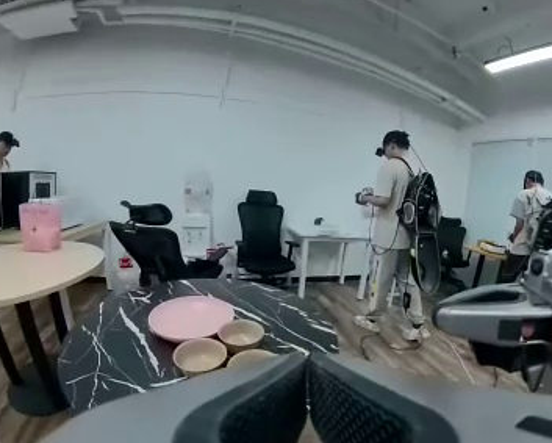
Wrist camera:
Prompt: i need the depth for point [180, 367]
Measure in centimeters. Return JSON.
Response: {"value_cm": 41.9}

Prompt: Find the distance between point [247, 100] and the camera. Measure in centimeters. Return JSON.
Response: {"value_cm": 252.4}

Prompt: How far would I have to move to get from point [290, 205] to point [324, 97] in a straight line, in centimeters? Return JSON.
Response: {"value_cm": 141.1}

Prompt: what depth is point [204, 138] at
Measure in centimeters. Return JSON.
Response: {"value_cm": 245.9}

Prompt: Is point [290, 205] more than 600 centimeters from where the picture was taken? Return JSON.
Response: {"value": false}

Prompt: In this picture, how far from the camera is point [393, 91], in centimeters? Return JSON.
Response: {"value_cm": 293.9}

